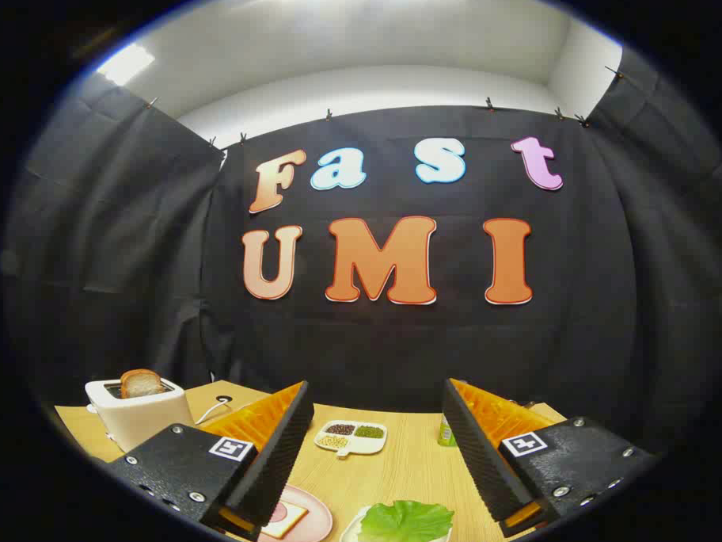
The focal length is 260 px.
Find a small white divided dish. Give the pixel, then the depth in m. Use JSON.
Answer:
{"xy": [351, 437], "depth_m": 0.471}

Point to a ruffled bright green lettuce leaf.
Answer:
(406, 525)

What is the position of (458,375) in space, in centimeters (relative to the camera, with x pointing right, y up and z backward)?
(30.5, -38.0, -71.6)

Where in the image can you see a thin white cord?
(211,411)

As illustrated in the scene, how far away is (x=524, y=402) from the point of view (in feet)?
2.06

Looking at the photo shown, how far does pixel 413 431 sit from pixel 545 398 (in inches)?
19.80

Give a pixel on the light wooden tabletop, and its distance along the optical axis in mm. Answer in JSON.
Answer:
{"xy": [409, 466], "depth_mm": 357}

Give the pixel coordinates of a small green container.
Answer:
(448, 433)

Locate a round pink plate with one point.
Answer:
[307, 530]

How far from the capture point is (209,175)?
1225 millimetres

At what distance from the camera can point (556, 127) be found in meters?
0.74

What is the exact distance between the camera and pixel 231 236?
1132 mm

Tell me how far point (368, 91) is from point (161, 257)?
149.6 centimetres

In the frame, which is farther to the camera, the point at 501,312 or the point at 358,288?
the point at 358,288

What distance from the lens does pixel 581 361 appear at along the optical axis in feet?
1.93

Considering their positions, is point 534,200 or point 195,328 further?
point 195,328

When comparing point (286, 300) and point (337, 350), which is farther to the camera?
point (286, 300)

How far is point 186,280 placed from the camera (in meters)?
1.04

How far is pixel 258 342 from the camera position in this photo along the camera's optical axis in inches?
38.59

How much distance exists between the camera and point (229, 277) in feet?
3.58

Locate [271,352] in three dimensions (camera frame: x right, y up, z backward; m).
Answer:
(-0.360, -0.367, -0.949)

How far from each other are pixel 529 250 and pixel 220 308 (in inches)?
50.97

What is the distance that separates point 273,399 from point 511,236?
856 mm
